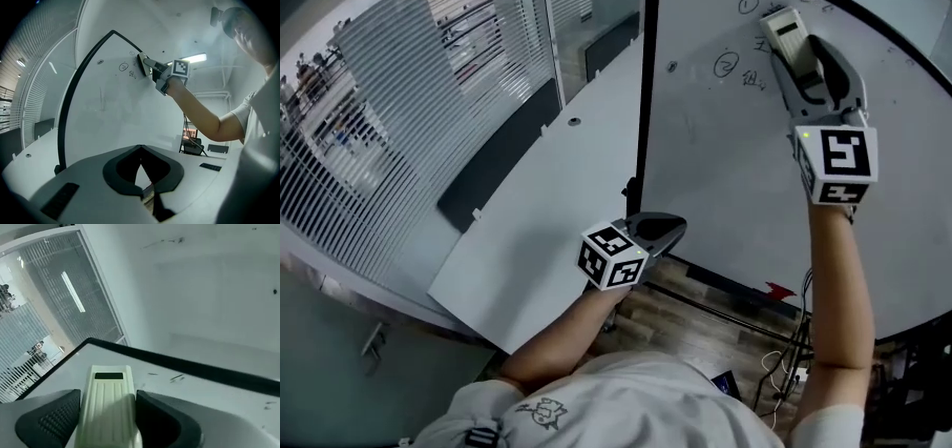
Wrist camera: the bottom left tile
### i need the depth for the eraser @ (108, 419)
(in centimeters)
7.7cm

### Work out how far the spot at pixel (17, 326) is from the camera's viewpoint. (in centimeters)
49.6cm

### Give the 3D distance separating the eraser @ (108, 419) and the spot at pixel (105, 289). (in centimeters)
117.4cm

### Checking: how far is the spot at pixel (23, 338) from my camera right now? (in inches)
21.4in

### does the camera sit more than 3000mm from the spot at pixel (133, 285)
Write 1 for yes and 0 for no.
0

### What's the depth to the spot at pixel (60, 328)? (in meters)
0.780m

